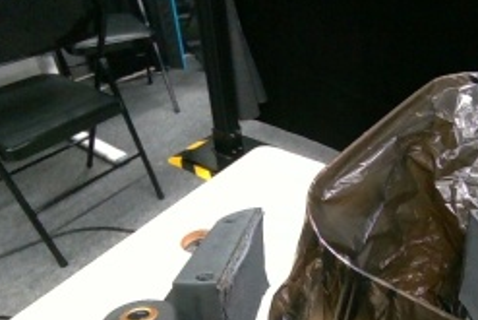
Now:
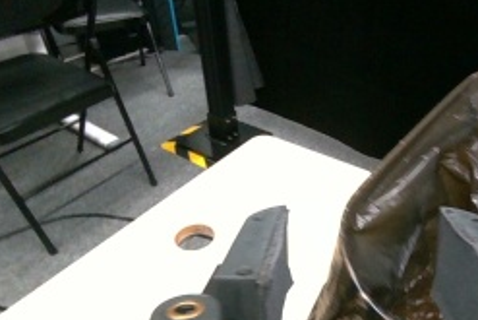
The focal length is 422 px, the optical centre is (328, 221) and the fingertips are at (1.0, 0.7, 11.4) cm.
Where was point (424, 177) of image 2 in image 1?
[385, 161]
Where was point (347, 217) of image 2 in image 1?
[314, 189]
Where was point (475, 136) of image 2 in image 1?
[436, 131]
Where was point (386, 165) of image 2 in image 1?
[350, 151]
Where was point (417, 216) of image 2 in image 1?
[379, 194]
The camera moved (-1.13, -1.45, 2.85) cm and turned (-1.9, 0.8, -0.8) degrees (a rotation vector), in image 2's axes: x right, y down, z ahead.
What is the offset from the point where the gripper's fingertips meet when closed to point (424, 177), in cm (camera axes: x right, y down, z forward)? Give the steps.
In image 1: (385, 161)
Lens distortion: small
Corrected for the turn = (385, 161) rotated by (1.9, -0.8, 0.8) degrees = (380, 148)
Parallax in x = 380 - 424 = -44 px
Pixels from centre = 380 - 328 = 52 px
Depth = (focal length * move right - pixels from centre * move ahead) / parallax = (422 * (-1.13) - 52 * 2.85) / (-44) = (-476.86 - 148.2) / (-44) = -625.06 / (-44) = 14.2 cm
Right of the camera = (x - centre x) * depth / focal length = (424 - 328) * 14.2 / 422 = 3.2 cm
Down from the camera = (y - centre y) * depth / focal length = (177 - 221) * 14.2 / 422 = -1.5 cm
Offset = (right, down, depth) - fingertips = (3.2, -1.5, 14.2) - (1.0, 0.7, 11.4) = (2.2, -2.2, 2.8) cm
Would closing now pinch that exact spot? no
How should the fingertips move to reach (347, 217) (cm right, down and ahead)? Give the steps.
In image 1: (314, 189)
Lens distortion: small
Corrected for the turn = (314, 189) rotated by (1.9, -0.8, 0.8) degrees = (309, 175)
Parallax in y = 175 - 217 = -42 px
Pixels from centre = 175 - 221 = -46 px
Depth = (focal length * move down - pixels from centre * move ahead) / parallax = (422 * (-1.45) - (-46) * 2.85) / (-42) = (-611.9 - (-131.1)) / (-42) = -480.8 / (-42) = 11.4 cm
Right of the camera = (x - centre x) * depth / focal length = (347 - 328) * 11.4 / 422 = 0.5 cm
Down from the camera = (y - centre y) * depth / focal length = (217 - 221) * 11.4 / 422 = -0.1 cm
Offset = (right, down, depth) - fingertips = (0.5, -0.1, 11.4) - (1.0, 0.7, 11.4) = (-0.5, -0.8, 0.0) cm
Would closing now pinch that exact spot? yes
